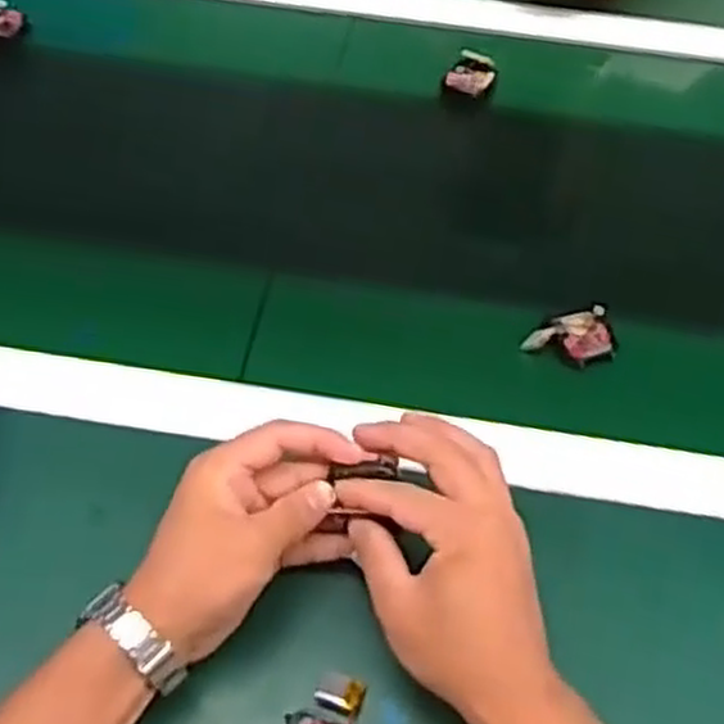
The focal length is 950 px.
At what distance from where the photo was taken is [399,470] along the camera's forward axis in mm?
476

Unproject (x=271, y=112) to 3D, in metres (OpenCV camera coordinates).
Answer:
(-0.080, -0.222, 0.850)

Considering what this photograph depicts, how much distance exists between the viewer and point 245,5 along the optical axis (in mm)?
802

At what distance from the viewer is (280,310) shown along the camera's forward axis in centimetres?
63.0

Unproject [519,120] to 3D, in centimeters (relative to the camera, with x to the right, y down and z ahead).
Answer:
(19.0, -29.1, 113.7)

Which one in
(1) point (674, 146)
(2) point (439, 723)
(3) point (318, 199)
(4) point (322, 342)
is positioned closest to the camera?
(2) point (439, 723)

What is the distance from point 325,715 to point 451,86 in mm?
486

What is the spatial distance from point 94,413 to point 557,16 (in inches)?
20.54

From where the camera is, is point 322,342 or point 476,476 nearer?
point 476,476

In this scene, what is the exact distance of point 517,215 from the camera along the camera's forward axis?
1.214 metres

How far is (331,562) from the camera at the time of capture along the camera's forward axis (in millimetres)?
500

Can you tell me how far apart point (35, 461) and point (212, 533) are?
0.163 metres

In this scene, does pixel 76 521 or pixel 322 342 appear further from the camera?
pixel 322 342

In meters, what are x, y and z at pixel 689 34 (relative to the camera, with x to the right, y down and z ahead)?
(0.282, -0.282, 0.807)

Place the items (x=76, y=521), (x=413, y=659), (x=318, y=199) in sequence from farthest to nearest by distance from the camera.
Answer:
1. (x=318, y=199)
2. (x=76, y=521)
3. (x=413, y=659)

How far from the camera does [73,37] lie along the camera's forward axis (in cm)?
79.8

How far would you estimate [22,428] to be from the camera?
55.8 centimetres

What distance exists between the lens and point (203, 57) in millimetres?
823

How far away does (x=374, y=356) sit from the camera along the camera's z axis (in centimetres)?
65.3

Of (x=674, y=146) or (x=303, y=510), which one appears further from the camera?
(x=674, y=146)

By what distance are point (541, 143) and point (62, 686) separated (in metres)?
0.929

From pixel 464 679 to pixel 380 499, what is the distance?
0.294ft

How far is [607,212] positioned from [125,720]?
1.022 metres
